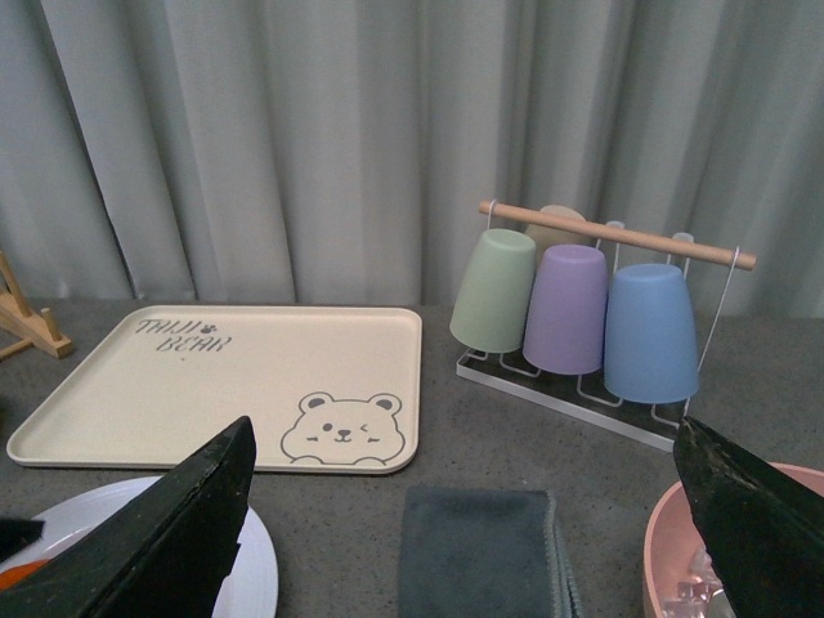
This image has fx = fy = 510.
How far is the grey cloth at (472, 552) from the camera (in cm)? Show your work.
Actual size ≈ 12.1 cm
Endpoints: (401, 552), (564, 552)
Size in pixels = 564 − 401 = 163 px
Depth = focal length × actual size ÷ size in pixels = 510 × 12.1 ÷ 163 = 37.9 cm
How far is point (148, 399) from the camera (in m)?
0.544
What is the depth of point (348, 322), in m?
0.683
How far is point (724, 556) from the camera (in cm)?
8.6
